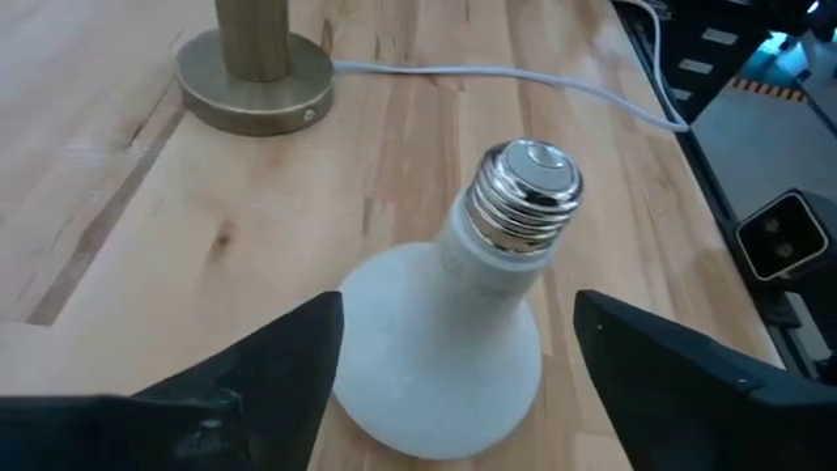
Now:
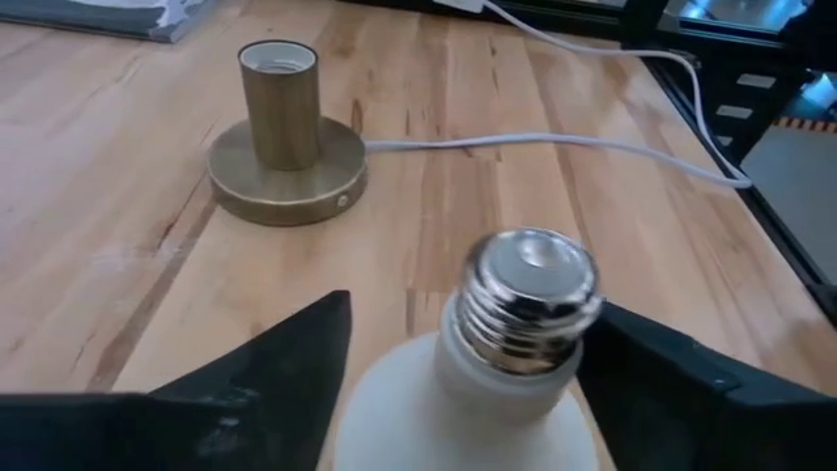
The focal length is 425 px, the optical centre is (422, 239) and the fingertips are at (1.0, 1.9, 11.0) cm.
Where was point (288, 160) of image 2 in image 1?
[257, 71]
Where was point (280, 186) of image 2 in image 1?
[249, 96]
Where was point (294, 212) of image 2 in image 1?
[262, 122]
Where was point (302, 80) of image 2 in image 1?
out of view
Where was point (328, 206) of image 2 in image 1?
[295, 118]
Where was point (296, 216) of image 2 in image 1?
[263, 126]
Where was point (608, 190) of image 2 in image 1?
[561, 125]
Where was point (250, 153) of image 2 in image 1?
[219, 62]
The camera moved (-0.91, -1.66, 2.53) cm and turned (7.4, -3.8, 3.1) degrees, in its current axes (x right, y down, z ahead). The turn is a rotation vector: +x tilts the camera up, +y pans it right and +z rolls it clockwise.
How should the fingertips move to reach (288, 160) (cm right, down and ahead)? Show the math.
Match in image 1: (257, 71)
Lens distortion: small
Without the rotation = (257, 71) rotated by (-7.4, 3.8, -3.1) degrees = (288, 142)
Disparity in y = 142 − 160 = -18 px
Pixels from centre = 142 − 239 = -97 px
Depth = (focal length × move down − pixels from centre × move ahead) / disparity = (425 × (-1.66) − (-97) × 2.53) / (-18) = (-705.5 − (-245.41)) / (-18) = -460.09 / (-18) = 25.6 cm
Right of the camera = (x − centre x) × depth / focal length = (288 − 422) × 25.6 / 425 = -8.1 cm
Down from the camera = (y − centre y) × depth / focal length = (160 − 239) × 25.6 / 425 = -4.8 cm
From the fingertips = (right, down, depth) − fingertips = (-8.1, -4.8, 25.6) − (1.0, 1.9, 11.0) = (-9.1, -6.7, 14.6) cm
Between the fingers? no
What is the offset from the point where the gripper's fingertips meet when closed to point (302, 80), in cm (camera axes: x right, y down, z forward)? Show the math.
Match in image 1: out of view, so can't triangulate
Depth ≈ 22.2 cm
Right of the camera = (x − centre x) × depth / focal length = (302 − 422) × 22.2 / 425 = -6.3 cm
Down from the camera = (y − centre y) × depth / focal length = (80 − 239) × 22.2 / 425 = -8.3 cm
From the fingertips = (right, down, depth) − fingertips = (-6.3, -8.3, 22.2) − (1.0, 1.9, 11.0) = (-7.3, -10.2, 11.2) cm
Between the fingers? no
